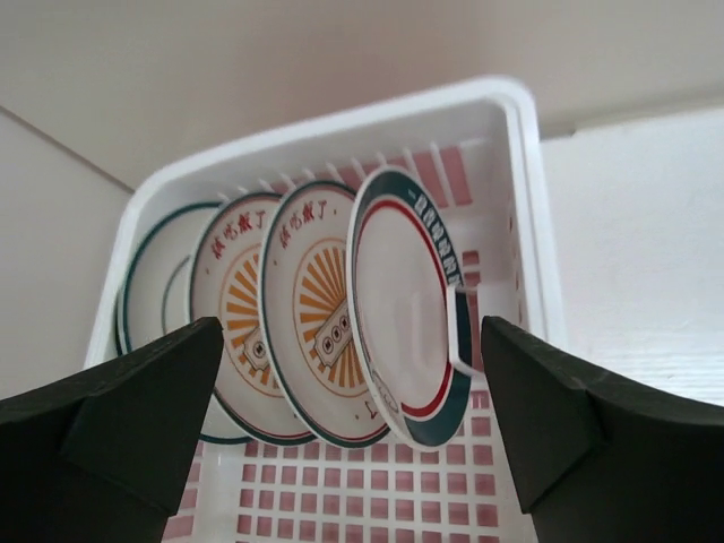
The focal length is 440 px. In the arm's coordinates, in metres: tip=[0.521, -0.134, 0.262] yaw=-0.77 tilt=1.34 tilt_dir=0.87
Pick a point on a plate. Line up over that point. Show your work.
Plate: at (302, 296)
Going straight down, the gripper lands at: (434, 401)
Error right in the picture ~ -0.066 m
Error up in the picture ~ 0.057 m
Picture right, in the arm's axes = (cos(yaw), sin(yaw)) = (cos(-0.77), sin(-0.77)) = (0.718, -0.696)
Picture up, in the arm's axes = (-sin(yaw), cos(yaw)) = (0.696, 0.718)
Move = error right * picture right + error up * picture up = -0.066 * (0.718, -0.696) + 0.057 * (0.696, 0.718) = (-0.008, 0.087) m
Goal = tip + move = (0.521, -0.134) + (-0.008, 0.087) = (0.513, -0.047) m
Distance to move = sqrt((-0.008)**2 + 0.087**2) = 0.087 m
Lined up before the move (within 0.02 m)? 0.087 >= 0.02, so no
